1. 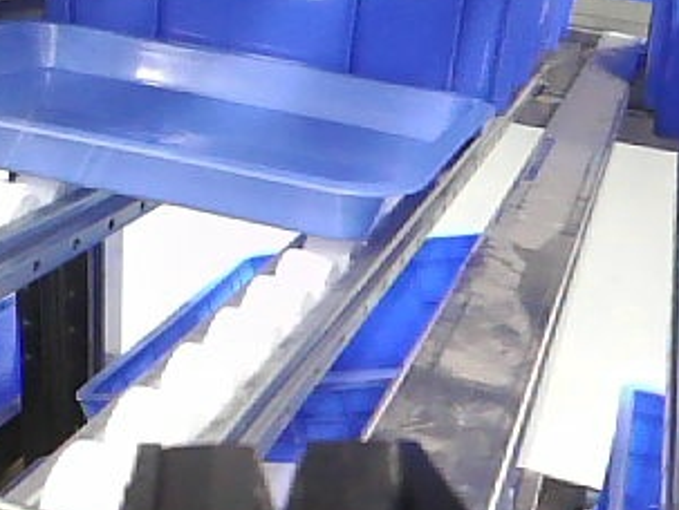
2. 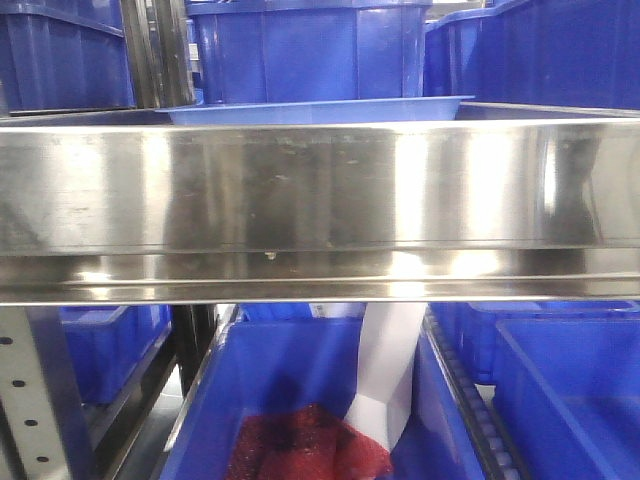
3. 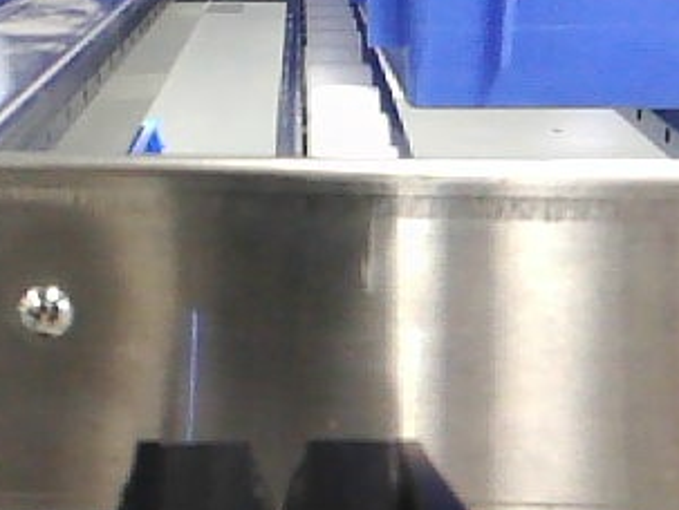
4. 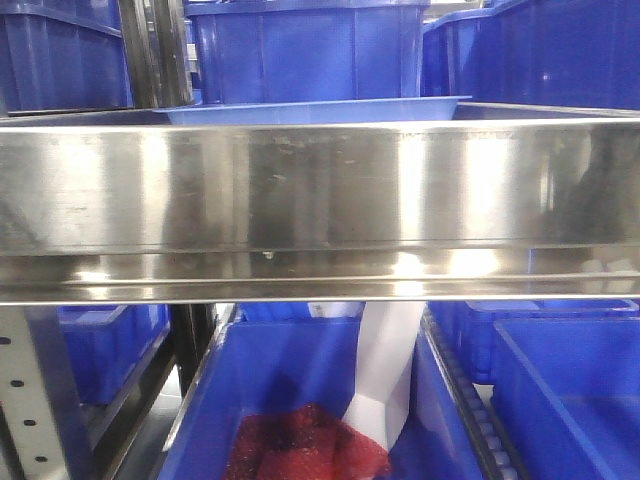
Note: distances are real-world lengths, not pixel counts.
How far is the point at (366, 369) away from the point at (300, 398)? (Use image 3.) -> 1.3cm
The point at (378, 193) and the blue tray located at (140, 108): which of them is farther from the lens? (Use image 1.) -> The blue tray located at (140, 108)
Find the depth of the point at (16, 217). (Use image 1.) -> 50.0cm
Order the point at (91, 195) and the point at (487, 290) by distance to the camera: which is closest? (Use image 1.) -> The point at (487, 290)
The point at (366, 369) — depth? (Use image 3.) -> 19.7cm
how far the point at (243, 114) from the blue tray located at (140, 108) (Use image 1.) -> 6.5cm
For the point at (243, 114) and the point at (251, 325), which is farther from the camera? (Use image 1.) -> The point at (243, 114)
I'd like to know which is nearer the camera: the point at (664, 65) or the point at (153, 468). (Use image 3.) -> The point at (153, 468)
